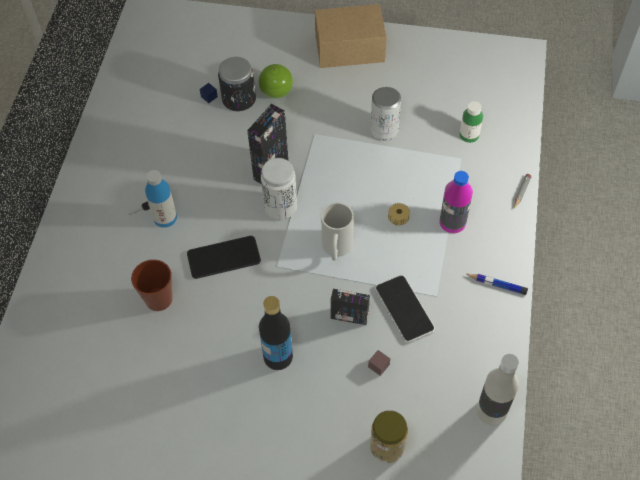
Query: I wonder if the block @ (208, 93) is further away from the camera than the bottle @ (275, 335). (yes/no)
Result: yes
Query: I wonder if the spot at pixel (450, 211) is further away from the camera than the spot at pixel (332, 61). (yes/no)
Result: no
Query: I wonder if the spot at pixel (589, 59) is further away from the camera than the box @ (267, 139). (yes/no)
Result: yes
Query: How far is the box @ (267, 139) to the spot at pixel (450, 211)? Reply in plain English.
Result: Straight-line distance, the box @ (267, 139) to the spot at pixel (450, 211): 0.42 m.
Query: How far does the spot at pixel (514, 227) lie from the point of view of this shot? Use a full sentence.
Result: The z-distance from the camera to the spot at pixel (514, 227) is 2.07 m.
